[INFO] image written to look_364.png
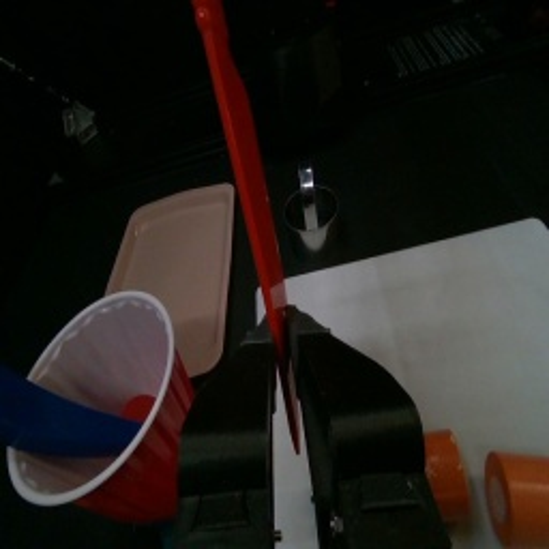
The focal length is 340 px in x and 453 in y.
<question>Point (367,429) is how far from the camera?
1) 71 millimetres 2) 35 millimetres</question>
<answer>1</answer>
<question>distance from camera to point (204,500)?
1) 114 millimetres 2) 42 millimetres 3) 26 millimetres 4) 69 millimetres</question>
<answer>4</answer>
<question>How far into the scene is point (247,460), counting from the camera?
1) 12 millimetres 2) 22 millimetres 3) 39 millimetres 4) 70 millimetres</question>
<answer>4</answer>
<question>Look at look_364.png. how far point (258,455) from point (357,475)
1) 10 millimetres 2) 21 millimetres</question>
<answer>2</answer>
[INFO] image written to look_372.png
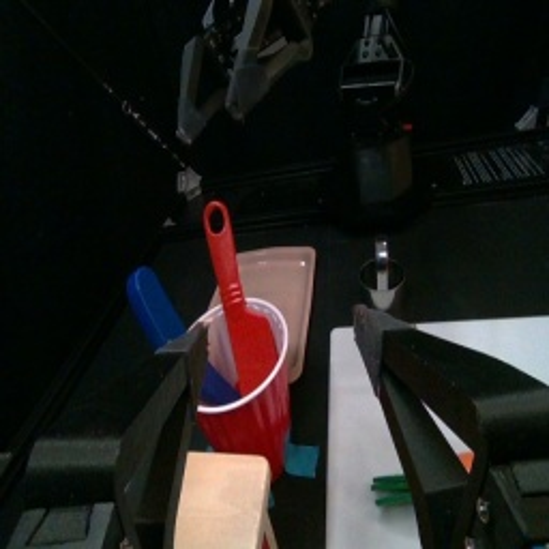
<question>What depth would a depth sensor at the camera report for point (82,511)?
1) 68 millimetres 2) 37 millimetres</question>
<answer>1</answer>
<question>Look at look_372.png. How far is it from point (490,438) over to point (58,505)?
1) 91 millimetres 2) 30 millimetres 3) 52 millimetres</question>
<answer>1</answer>
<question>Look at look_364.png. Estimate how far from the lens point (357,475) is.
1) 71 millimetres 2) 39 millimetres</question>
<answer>1</answer>
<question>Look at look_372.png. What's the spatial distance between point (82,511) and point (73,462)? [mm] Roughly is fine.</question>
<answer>8 millimetres</answer>
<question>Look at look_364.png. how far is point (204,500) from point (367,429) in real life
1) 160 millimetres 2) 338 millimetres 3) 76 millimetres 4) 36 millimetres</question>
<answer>4</answer>
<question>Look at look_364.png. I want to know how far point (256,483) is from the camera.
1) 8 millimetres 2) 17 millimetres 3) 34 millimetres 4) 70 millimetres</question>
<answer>4</answer>
